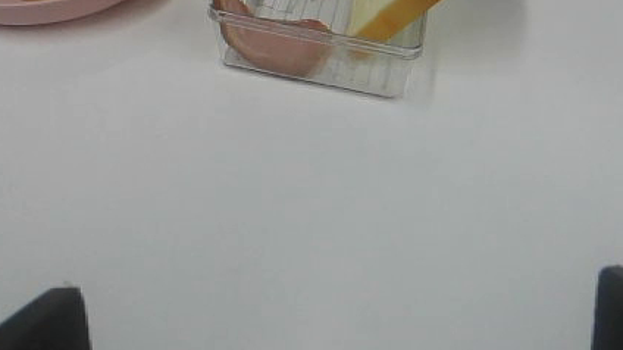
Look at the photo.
<question>Which way should I jog the tool to line it up with the curled ham slice at (294, 56), left or right?</question>
<answer>left</answer>
<question>Given the gripper's current pointing direction, how far ahead of the fingertips is the curled ham slice at (294, 56), in mm?</question>
<answer>348 millimeters</answer>
